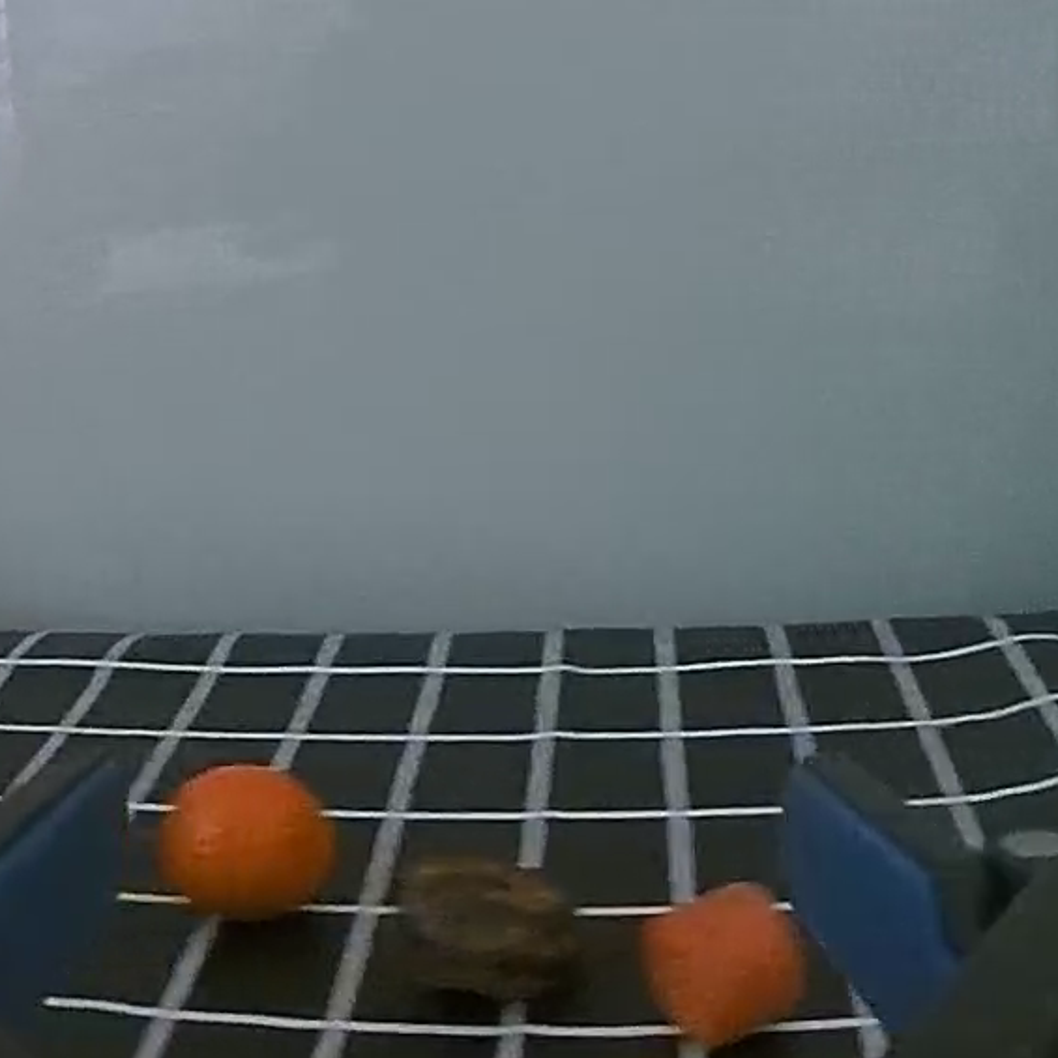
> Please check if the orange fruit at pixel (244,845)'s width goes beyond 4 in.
No.
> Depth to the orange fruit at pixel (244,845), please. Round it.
Approx. 31 cm.
